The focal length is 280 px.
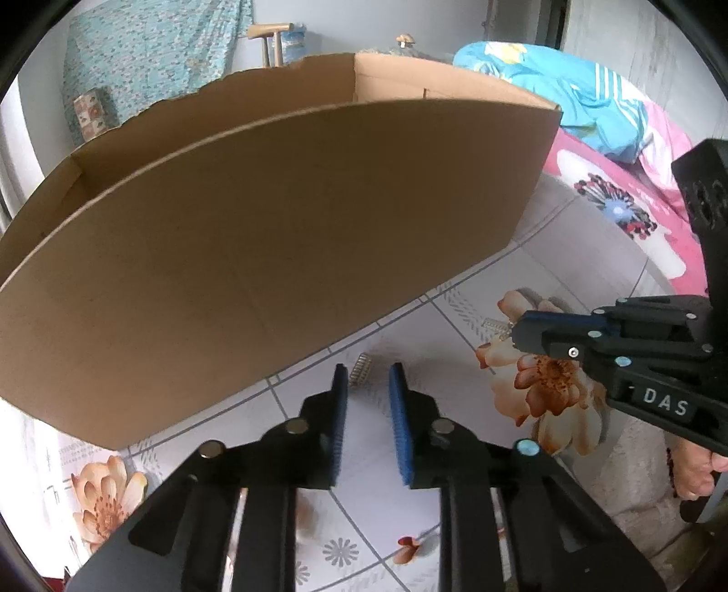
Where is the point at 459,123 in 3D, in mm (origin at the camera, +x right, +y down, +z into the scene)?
(30, -58, 71)

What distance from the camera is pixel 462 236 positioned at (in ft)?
0.441

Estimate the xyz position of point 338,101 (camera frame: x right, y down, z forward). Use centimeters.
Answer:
(-2.7, -21.6, 23.6)

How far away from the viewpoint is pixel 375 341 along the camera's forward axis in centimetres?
14.5

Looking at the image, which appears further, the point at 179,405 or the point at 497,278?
the point at 497,278

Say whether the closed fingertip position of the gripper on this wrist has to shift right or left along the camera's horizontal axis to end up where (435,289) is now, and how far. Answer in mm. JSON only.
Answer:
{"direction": "right", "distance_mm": 43}

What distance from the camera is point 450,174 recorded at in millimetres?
90

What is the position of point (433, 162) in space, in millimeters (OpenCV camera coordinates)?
(23, -47, 80)

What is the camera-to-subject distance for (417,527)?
0.301ft

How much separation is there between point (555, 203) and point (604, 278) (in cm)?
8.8

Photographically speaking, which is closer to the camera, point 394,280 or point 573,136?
point 394,280

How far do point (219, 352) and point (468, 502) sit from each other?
0.307ft

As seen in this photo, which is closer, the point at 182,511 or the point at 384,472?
the point at 182,511

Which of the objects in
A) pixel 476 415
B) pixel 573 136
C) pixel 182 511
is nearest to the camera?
pixel 182 511

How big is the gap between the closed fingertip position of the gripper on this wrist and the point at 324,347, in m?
0.026

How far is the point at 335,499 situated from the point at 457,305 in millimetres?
123

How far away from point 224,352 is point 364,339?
73 mm

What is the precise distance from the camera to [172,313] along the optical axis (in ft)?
0.219

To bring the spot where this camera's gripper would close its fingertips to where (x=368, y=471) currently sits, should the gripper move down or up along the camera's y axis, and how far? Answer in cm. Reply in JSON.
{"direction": "down", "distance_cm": 3.7}

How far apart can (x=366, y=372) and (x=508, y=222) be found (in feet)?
0.418

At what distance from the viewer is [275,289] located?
87mm

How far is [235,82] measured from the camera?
0.168 meters

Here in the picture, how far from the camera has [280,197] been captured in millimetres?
62

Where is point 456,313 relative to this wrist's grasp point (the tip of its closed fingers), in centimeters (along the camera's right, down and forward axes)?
(5.3, -3.1, 2.5)

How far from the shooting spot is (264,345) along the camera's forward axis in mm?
108

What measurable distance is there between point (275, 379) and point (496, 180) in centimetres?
14.3

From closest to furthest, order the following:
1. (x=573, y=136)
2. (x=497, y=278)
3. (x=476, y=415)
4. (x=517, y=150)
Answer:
1. (x=517, y=150)
2. (x=476, y=415)
3. (x=497, y=278)
4. (x=573, y=136)
